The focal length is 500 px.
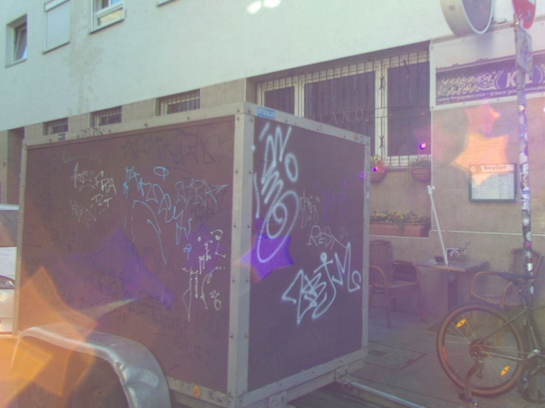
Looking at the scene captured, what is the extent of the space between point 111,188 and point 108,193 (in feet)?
0.20

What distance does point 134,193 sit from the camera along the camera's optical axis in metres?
3.19

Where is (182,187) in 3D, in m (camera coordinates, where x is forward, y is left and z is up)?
(2.86, 0.50, 0.09)

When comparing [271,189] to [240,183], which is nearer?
[240,183]

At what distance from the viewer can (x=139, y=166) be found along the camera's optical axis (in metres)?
3.12

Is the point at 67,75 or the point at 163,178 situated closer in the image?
the point at 163,178

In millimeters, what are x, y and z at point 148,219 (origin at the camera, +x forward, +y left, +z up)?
(3044, 726, -87)

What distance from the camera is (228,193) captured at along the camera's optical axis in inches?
105

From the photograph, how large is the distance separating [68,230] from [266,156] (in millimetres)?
1726

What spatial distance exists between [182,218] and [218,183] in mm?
323

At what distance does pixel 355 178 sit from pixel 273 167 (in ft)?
2.79

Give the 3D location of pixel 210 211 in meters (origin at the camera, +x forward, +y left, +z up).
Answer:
(2.72, 0.32, -0.03)

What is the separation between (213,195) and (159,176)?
48 centimetres

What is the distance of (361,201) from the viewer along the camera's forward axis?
343 centimetres

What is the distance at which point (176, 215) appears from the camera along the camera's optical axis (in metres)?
2.90

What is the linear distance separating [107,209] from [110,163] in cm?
29

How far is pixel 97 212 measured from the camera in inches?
133

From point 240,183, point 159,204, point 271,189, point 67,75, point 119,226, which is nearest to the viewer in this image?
point 240,183

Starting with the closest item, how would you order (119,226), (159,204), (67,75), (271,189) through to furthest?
(271,189) < (159,204) < (119,226) < (67,75)

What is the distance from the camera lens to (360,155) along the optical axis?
3.41 m

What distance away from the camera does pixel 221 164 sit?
268cm

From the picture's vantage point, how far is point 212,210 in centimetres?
271

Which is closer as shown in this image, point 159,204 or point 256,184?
point 256,184
